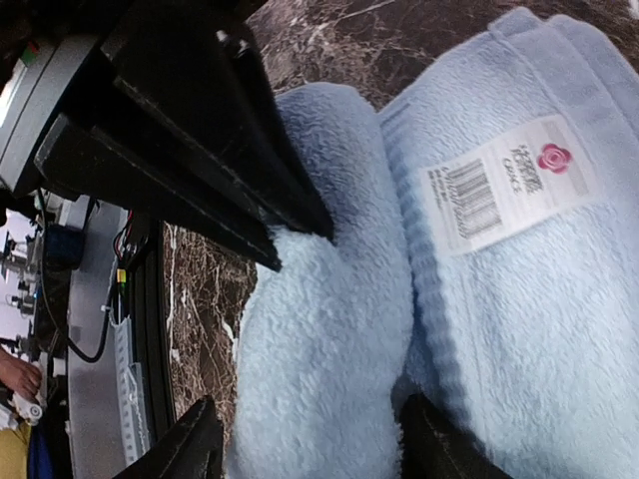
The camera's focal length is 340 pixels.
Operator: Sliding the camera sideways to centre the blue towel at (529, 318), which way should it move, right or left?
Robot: right
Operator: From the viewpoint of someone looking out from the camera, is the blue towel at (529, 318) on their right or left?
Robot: right
